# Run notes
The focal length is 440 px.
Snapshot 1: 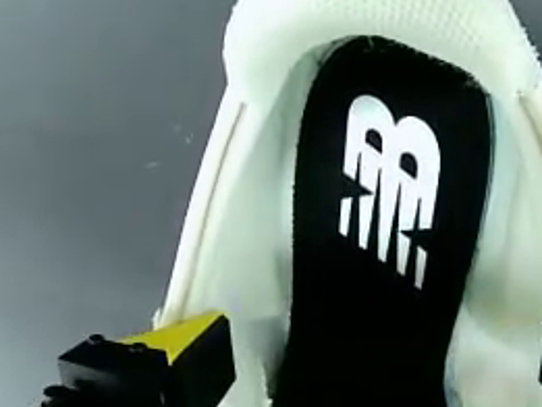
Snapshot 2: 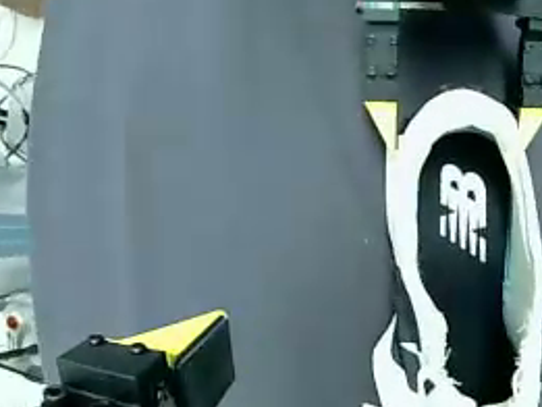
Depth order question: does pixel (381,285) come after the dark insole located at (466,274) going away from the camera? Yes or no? yes
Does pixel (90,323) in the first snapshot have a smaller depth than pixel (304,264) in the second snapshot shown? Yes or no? yes
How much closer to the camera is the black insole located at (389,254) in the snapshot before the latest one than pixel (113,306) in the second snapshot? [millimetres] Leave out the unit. 240
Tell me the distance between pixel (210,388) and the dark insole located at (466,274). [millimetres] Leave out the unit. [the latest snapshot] 196
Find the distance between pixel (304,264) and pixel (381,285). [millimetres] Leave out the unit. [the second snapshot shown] 57
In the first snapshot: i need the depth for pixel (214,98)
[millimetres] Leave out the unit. 179
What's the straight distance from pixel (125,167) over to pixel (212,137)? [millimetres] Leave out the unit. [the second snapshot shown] 88
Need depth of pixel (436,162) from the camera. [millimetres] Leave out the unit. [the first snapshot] 117
